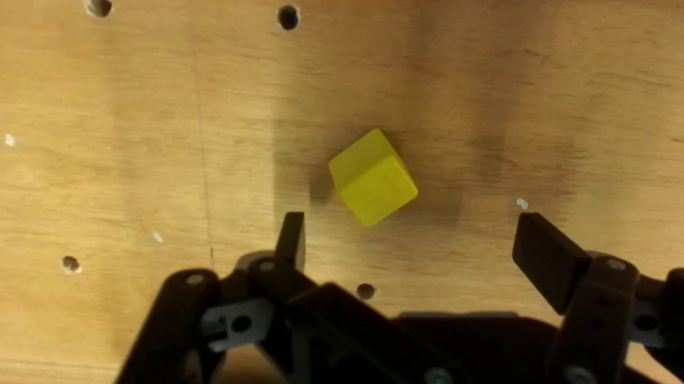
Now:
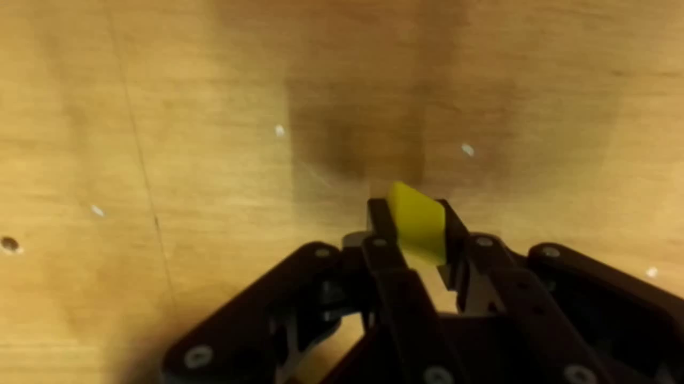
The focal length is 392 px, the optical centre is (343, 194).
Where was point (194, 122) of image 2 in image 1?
[260, 160]
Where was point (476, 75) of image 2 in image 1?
[535, 132]
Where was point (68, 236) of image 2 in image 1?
[125, 259]
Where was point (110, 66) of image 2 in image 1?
[190, 105]
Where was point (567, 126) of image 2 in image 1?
[624, 186]
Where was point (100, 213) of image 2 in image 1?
[160, 240]
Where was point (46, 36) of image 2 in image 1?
[136, 74]
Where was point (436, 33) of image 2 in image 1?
[500, 91]
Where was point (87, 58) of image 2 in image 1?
[170, 96]
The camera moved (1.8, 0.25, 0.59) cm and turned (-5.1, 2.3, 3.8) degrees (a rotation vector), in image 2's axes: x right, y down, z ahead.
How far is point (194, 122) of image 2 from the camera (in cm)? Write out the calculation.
Match in image 1: (260, 160)
Lens distortion: small
Without the rotation = (260, 160) rotated by (5.1, -2.3, -3.8) degrees = (239, 130)
Disparity in x = 239 − 194 = 45 px
Pixels from centre = 239 − 343 = -104 px
Depth = (focal length × move right − pixels from centre × move ahead) ÷ disparity = (392 × 1.8 − (-104) × 0.59) ÷ 45 = (705.6 − (-61.36)) ÷ 45 = 766.96 ÷ 45 = 17.0 cm
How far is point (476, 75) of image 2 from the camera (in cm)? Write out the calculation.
Match in image 1: (535, 132)
Lens distortion: small
Without the rotation = (535, 132) rotated by (5.1, -2.3, -3.8) degrees = (514, 85)
Disparity in x = 514 − 476 = 38 px
Pixels from centre = 514 − 343 = 171 px
Depth = (focal length × move right − pixels from centre × move ahead) ÷ disparity = (392 × 1.8 − 171 × 0.59) ÷ 38 = (705.6 − 100.89) ÷ 38 = 604.71 ÷ 38 = 15.9 cm
